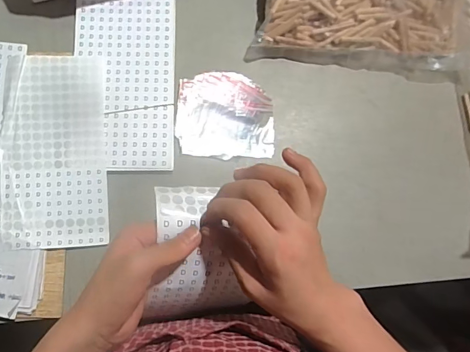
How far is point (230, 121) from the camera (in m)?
0.48
